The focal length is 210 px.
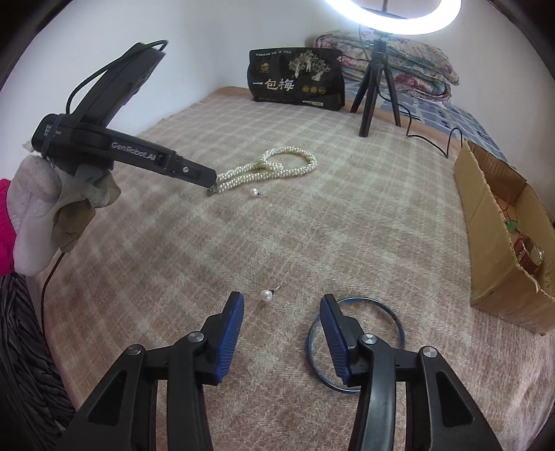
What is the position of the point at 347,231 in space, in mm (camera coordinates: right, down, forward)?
(61, -9, 185)

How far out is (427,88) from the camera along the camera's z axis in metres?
0.64

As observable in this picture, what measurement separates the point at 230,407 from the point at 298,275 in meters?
0.11

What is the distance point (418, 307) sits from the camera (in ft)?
0.44

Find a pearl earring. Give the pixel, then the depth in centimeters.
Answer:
(266,295), 14.9 centimeters

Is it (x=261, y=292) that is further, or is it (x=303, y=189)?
(x=303, y=189)

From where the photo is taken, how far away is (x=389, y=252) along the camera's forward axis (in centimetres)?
16.7

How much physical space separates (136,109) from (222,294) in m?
0.53

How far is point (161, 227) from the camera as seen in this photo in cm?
20.2

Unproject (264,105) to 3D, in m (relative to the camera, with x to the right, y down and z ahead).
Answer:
(-0.035, -0.321, 0.431)

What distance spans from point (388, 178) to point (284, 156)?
13.8 cm

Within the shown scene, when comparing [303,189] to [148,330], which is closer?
[148,330]

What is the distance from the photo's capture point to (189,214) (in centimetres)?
21.0

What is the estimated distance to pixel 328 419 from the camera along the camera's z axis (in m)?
0.10

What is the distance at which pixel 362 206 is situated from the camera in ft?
0.67

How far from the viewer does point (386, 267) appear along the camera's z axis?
0.522 ft

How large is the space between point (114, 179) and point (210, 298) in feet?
1.02

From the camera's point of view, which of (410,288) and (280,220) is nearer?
(410,288)
